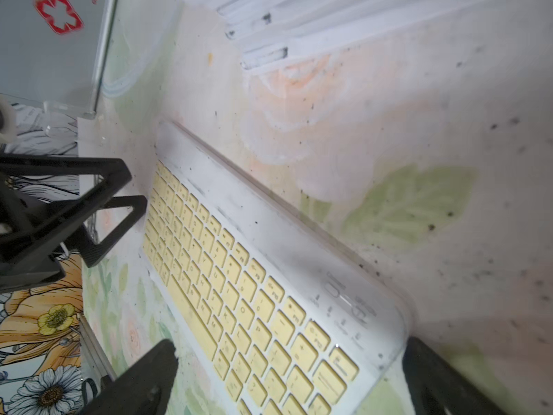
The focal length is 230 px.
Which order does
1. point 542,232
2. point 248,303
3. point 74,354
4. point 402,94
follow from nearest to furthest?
point 542,232 < point 402,94 < point 248,303 < point 74,354

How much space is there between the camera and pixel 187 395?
21.9cm

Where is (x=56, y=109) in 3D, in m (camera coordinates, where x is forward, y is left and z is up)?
(0.352, 0.309, 0.129)

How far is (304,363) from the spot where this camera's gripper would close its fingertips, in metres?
0.036

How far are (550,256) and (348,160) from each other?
73mm

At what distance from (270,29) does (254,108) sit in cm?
3.9

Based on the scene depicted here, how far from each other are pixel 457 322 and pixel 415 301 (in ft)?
0.048

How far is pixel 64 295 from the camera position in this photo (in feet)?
1.760

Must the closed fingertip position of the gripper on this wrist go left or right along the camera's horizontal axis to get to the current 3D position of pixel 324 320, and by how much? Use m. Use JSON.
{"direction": "right", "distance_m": 0.018}

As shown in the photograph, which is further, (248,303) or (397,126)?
(248,303)

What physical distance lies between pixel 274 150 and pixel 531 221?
112mm

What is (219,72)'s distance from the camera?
169mm

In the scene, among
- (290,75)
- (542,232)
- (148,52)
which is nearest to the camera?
(542,232)

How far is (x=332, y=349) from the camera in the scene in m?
0.110

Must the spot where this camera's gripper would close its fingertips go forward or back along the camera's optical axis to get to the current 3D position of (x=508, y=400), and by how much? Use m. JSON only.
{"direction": "back", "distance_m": 0.022}

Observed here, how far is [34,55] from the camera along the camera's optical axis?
30.1cm

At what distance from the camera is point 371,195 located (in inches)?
3.96

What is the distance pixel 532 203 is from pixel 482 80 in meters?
0.040

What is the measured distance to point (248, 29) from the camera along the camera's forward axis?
0.431 ft

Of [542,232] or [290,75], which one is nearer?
[542,232]

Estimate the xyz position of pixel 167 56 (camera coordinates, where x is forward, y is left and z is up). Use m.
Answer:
(0.219, 0.096, 0.125)

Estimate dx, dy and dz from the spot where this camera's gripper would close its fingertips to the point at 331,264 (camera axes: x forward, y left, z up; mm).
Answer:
(19, -21, 28)

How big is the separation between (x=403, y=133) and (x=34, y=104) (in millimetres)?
459

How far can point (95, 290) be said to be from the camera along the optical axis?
1.441ft

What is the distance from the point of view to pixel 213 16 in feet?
0.561

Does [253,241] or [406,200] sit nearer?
[406,200]

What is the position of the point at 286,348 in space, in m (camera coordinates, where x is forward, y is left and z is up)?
(0.128, -0.006, -0.074)
